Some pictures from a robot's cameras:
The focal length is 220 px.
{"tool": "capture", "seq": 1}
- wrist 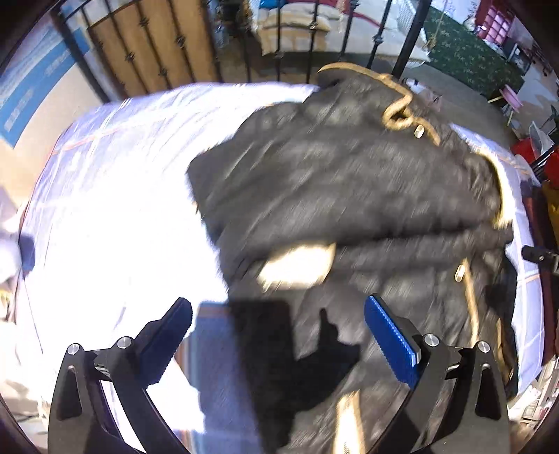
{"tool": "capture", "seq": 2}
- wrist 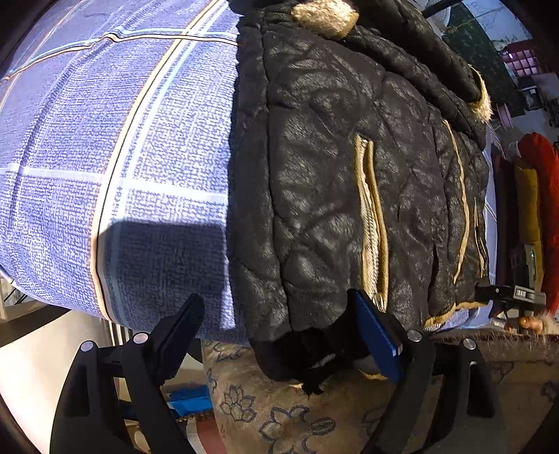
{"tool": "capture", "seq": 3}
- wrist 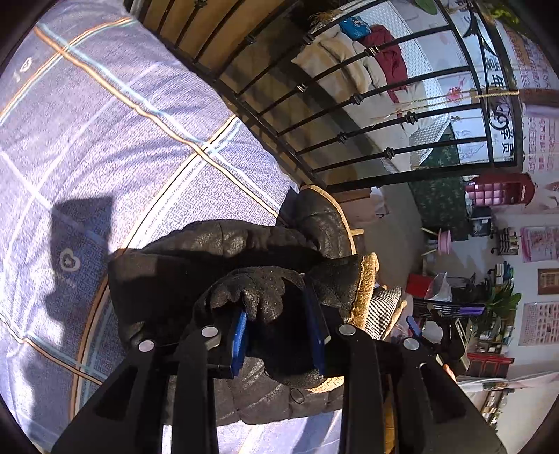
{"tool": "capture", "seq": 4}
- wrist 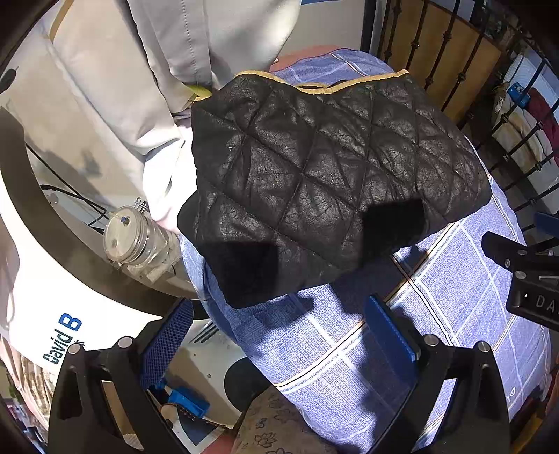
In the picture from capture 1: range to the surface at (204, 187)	212 millimetres.
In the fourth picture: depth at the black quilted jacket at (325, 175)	219 millimetres.
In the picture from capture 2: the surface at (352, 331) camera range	96 millimetres.
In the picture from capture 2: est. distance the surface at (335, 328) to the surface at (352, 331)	9 millimetres.
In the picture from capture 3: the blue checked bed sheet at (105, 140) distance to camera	163 millimetres.
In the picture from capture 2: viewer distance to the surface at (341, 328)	96 millimetres.
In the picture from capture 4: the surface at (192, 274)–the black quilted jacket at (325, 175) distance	286 millimetres.
